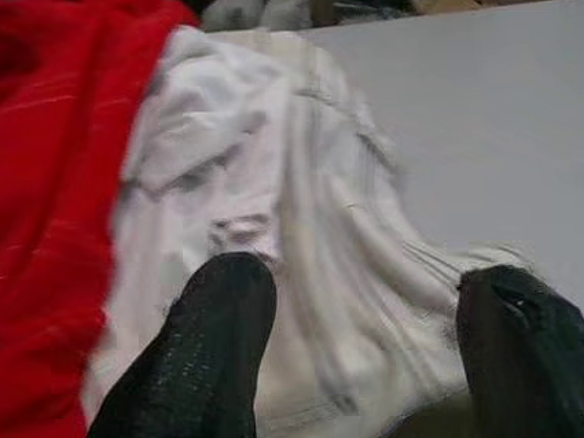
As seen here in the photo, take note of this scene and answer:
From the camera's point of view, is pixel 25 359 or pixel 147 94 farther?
pixel 147 94

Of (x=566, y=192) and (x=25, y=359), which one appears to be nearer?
(x=25, y=359)

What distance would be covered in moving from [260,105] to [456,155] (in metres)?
0.18

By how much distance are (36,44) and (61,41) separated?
0.047 ft

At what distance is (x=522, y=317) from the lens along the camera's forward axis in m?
0.07

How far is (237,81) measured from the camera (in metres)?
0.35

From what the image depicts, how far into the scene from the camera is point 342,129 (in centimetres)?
37.8

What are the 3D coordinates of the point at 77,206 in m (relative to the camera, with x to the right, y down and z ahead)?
(-0.107, -0.006, 0.283)

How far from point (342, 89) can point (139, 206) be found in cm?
23.4

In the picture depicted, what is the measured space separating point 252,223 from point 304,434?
0.11 metres

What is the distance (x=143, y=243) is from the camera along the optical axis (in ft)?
0.99

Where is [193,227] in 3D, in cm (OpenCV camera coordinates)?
(-5.4, 0.5, 30.9)

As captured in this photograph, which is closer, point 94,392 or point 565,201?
point 94,392

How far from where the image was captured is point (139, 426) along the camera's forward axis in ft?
0.20

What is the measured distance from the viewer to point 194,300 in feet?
0.27

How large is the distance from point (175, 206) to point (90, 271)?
0.06m

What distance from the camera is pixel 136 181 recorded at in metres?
0.32

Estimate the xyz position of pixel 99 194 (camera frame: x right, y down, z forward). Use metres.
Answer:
(-0.099, -0.013, 0.291)

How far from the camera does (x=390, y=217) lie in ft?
1.16

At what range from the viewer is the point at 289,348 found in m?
0.27

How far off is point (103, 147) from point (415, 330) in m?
0.19
